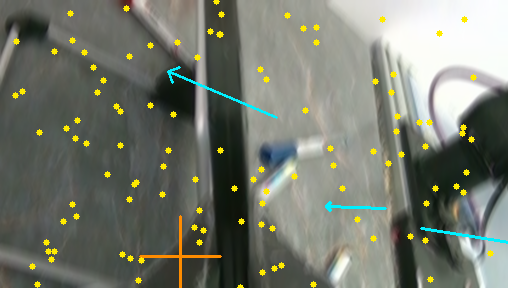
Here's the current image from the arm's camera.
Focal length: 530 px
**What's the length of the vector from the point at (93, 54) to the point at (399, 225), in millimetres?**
327 mm

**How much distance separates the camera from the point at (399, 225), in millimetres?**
508 mm

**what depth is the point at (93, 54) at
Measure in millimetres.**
336 mm

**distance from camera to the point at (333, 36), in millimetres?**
699 mm

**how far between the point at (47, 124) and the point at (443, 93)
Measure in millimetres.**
749 mm

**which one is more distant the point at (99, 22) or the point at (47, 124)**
The point at (99, 22)

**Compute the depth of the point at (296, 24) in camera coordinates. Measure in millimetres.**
628 mm

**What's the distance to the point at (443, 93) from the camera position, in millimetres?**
891 mm

